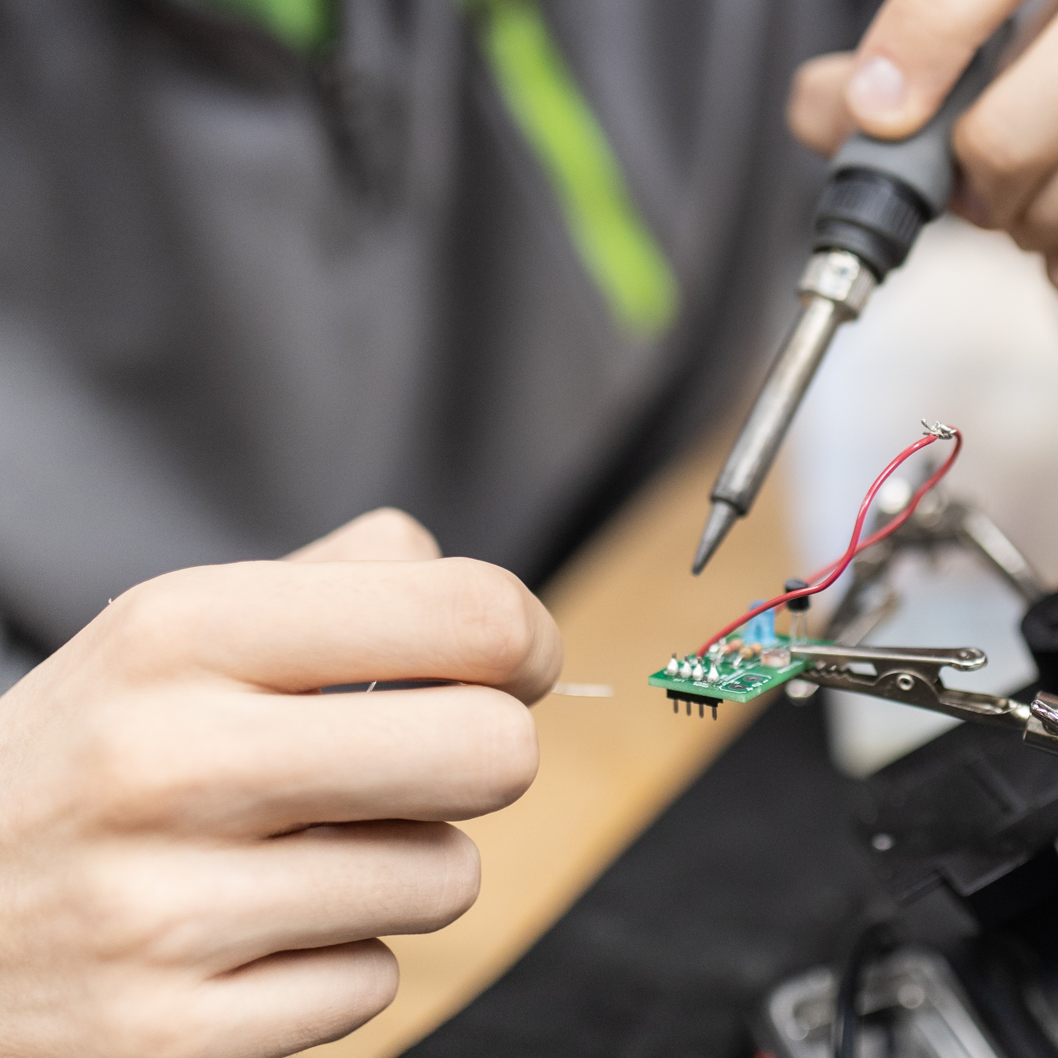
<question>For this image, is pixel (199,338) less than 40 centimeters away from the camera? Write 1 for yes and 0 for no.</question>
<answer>0</answer>
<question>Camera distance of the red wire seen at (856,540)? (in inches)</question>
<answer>14.0</answer>
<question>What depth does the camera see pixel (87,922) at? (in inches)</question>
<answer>11.7</answer>
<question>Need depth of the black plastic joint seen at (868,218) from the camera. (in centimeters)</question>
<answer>34.9</answer>
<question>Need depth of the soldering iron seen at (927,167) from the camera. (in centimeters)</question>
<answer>36.0</answer>
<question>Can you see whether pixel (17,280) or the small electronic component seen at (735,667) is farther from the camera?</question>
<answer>pixel (17,280)</answer>
